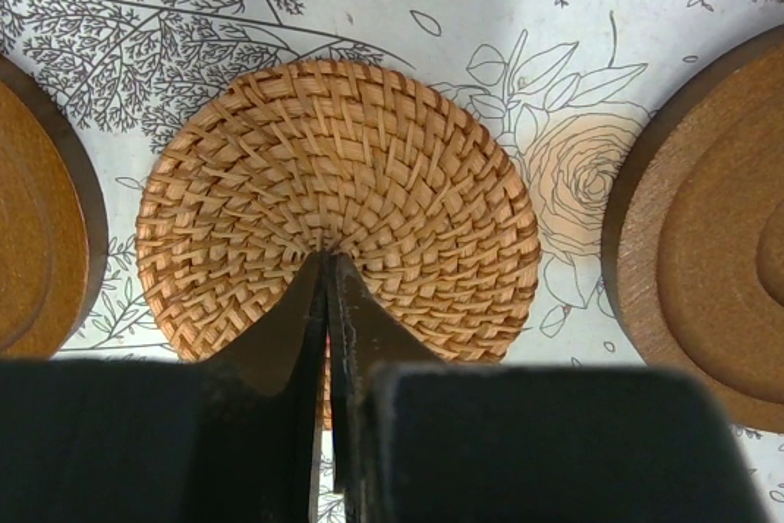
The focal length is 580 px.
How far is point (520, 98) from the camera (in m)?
0.140
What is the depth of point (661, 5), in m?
0.131
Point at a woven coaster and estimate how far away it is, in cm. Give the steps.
Pixel: (342, 156)
Edges: (141, 210), (532, 212)
Size in pixels = √((532 - 141)² + (212 - 210)²) = 391 px
Real size ≈ 10.1 cm
Distance = focal length · real size / size in pixels = 580 · 10.1 / 391 = 15.0 cm
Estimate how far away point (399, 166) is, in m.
0.141
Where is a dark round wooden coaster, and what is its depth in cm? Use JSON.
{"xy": [699, 221], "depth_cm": 13.7}
